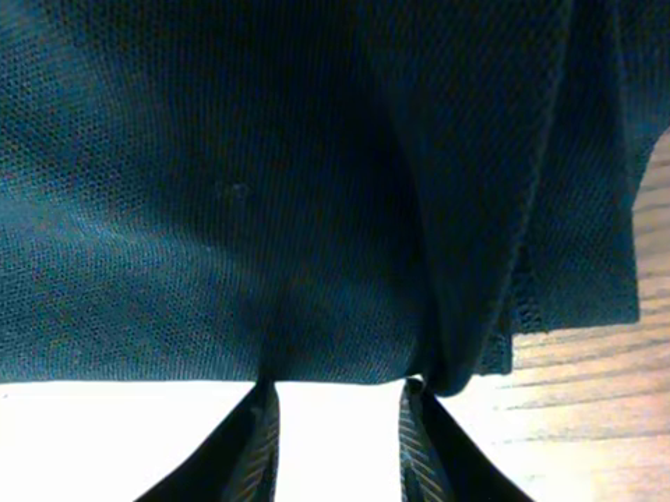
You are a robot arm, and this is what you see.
Which one is less deep in the scene, the spot at pixel (x=300, y=386) or the spot at pixel (x=212, y=102)? Format: JSON
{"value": "spot at pixel (x=212, y=102)"}
Judging from the image, how far is the spot at pixel (x=300, y=386) from the clothes at (x=177, y=181), in centimeters? Format: JSON
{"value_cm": 6.0}
What is the distance between the camera and the clothes at (x=177, y=181), in centimeters? Format: JSON
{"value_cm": 8.2}
Is the spot at pixel (x=271, y=75) more distant from the camera than 4.3 cm? Format: JSON
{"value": true}
Estimate depth: the spot at pixel (x=549, y=201). [centimeters] Format: JSON
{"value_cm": 8.1}
Checking: how far is the spot at pixel (x=49, y=91) from my camera right now, in centimeters? Format: JSON
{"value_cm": 7.3}
